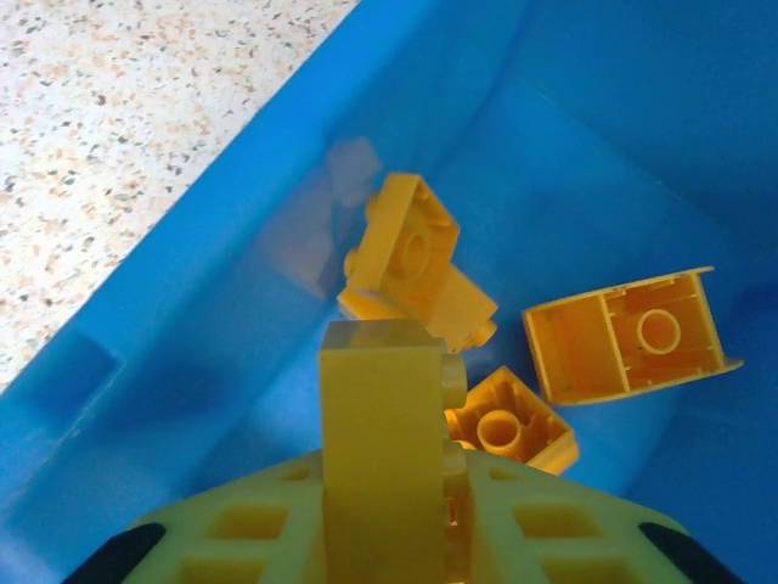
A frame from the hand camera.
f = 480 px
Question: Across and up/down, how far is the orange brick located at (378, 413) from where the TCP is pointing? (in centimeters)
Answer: Left 0.3 cm, up 2.3 cm.

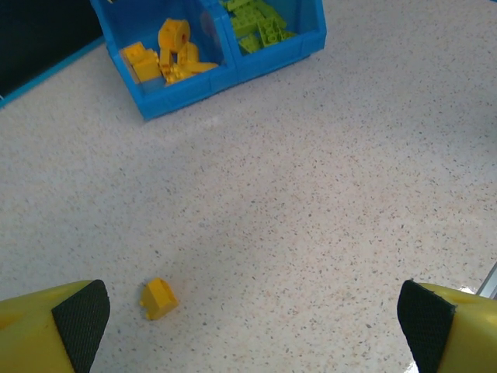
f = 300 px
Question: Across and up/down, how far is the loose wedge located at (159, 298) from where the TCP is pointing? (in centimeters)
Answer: Left 9.8 cm, down 17.8 cm.

